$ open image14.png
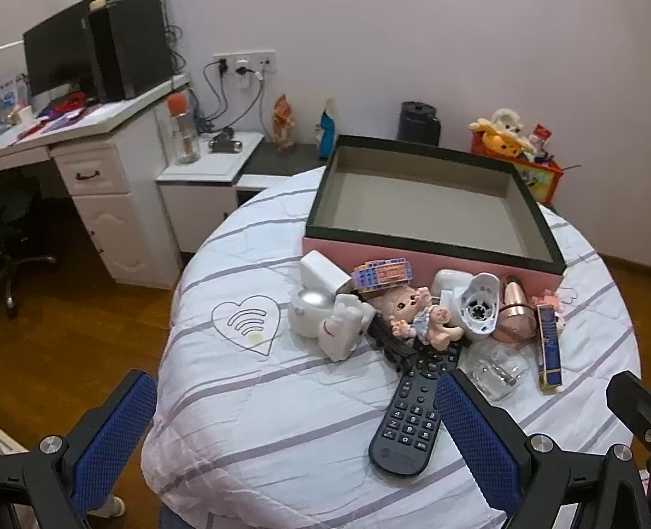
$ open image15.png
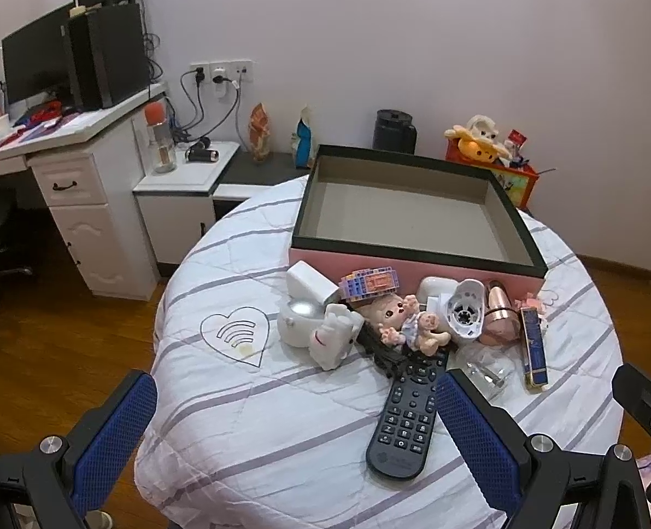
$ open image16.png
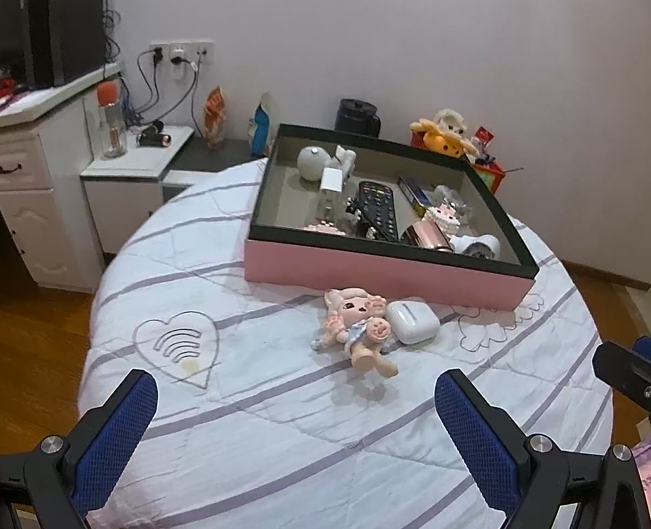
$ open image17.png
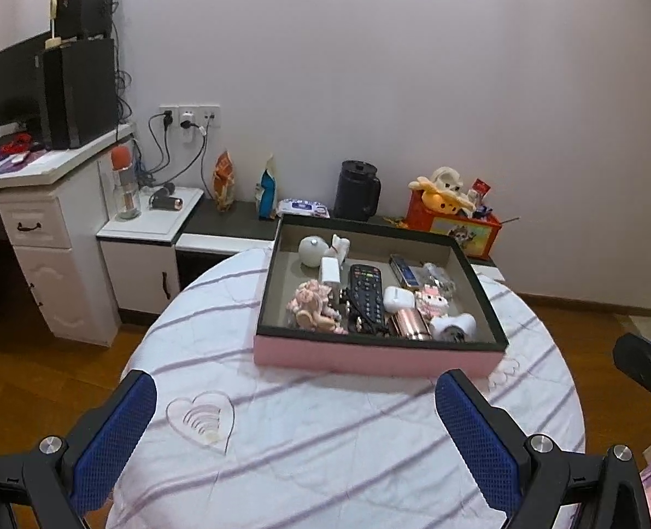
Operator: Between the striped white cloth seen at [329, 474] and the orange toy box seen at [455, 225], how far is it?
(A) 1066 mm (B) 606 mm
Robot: (A)
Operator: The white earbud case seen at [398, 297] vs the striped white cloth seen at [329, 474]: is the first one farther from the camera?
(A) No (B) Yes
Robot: (B)
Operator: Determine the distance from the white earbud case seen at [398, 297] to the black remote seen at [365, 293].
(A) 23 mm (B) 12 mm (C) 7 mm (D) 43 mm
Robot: (D)
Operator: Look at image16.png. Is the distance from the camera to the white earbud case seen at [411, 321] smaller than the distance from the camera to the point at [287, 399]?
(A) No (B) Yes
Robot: (A)
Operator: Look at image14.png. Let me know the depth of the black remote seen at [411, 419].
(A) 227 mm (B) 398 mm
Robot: (A)
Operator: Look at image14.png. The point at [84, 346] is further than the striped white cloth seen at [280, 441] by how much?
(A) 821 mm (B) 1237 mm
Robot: (A)
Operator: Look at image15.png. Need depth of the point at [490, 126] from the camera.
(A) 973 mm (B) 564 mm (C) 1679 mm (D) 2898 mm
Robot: (A)
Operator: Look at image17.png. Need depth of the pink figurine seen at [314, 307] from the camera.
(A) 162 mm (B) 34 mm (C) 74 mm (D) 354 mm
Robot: (D)
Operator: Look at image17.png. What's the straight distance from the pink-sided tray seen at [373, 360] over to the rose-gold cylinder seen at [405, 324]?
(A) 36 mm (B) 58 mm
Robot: (B)
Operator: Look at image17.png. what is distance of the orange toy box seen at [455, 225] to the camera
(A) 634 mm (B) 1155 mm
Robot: (B)
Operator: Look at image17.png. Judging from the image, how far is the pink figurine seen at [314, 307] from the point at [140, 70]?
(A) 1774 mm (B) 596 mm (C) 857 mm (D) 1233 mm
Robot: (D)
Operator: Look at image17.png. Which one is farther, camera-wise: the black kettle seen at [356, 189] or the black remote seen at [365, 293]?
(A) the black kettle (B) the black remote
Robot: (A)
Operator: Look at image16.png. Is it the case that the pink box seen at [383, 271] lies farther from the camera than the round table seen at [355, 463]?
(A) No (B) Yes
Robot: (B)
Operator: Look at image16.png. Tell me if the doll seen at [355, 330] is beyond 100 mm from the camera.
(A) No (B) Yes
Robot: (B)
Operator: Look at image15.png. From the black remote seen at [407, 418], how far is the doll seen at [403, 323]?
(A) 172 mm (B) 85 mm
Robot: (B)
